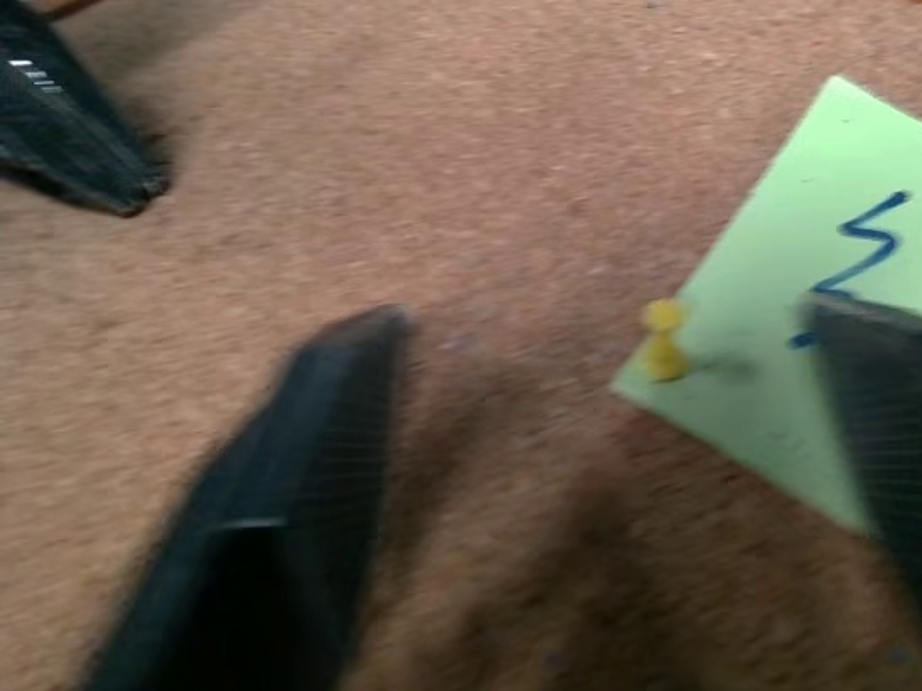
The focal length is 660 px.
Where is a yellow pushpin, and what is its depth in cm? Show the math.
Position in the image: (664, 359)
Endpoints: (660, 300), (666, 379)
Apparent size = √((666 - 660)² + (379 - 300)²) = 79 px
Real size ≈ 1.3 cm
Depth = focal length × real size / apparent size = 660 × 1.3 / 79 = 10.9 cm
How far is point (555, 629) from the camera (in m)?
0.09
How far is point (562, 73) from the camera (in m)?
0.17
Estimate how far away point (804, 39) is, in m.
0.17
